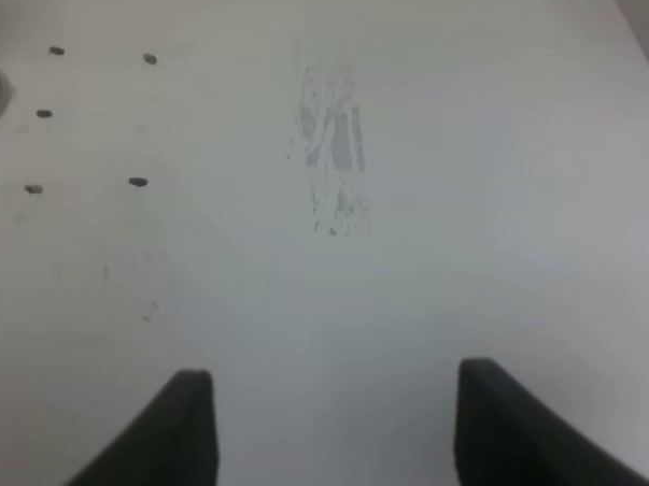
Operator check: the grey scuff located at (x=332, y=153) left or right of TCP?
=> Right.
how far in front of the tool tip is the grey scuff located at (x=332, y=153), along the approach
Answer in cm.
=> 37 cm.
